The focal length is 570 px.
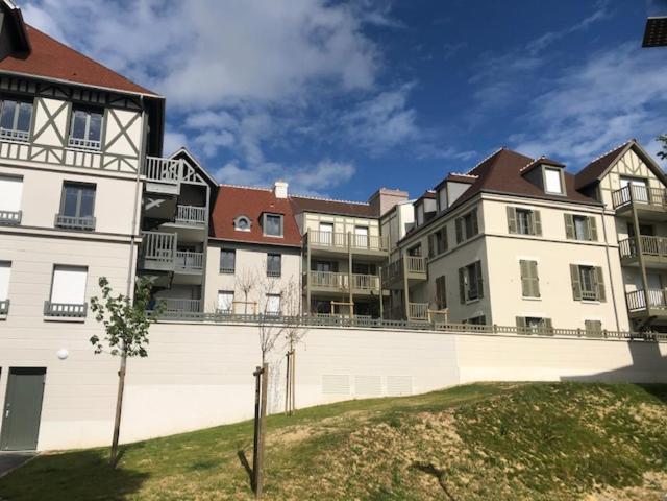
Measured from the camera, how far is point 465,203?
30.4 m

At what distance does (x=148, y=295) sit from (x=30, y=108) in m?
11.0

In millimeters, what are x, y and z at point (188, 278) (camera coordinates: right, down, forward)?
(-7234, 1374, 28500)

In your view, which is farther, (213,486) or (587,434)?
(587,434)

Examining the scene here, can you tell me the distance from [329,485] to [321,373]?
9.72m

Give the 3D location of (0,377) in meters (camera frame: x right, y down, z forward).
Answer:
(-10.69, 4.07, 18.39)

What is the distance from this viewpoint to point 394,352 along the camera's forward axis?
22406mm

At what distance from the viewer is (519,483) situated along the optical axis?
42.0 ft

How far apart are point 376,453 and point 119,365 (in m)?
10.4

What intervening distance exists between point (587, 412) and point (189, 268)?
740 inches

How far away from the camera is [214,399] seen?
1986 centimetres

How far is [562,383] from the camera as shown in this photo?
18859 millimetres

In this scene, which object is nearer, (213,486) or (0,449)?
(213,486)

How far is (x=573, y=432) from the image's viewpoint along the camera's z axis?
15.3m

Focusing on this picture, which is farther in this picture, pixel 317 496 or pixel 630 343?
pixel 630 343

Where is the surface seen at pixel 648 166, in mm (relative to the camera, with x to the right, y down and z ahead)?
(18250, -4857, 33156)

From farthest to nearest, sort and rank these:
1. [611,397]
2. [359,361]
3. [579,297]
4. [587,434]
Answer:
[579,297]
[359,361]
[611,397]
[587,434]

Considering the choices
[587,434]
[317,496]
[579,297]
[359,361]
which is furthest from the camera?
[579,297]

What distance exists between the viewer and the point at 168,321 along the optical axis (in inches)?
787

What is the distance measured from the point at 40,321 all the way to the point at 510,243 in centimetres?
2132

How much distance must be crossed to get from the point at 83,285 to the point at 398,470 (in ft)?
43.7

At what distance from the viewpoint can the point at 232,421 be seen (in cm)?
1988

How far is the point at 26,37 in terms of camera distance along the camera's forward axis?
22172mm
